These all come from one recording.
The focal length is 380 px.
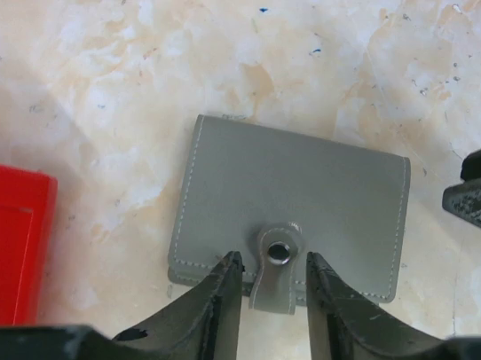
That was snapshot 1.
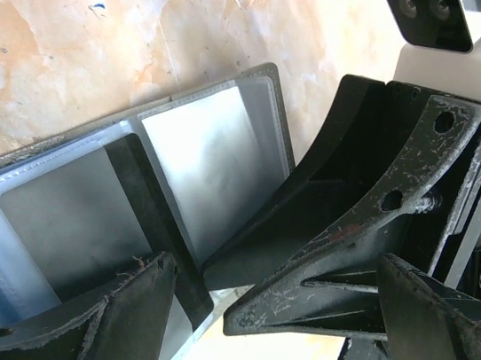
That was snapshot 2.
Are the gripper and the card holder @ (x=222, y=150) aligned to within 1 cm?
Nope.

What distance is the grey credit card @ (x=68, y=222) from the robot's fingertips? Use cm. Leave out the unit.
7.3

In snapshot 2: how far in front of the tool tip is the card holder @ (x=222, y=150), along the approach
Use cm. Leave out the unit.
5.7

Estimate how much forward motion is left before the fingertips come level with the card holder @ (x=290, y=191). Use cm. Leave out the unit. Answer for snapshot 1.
3.9

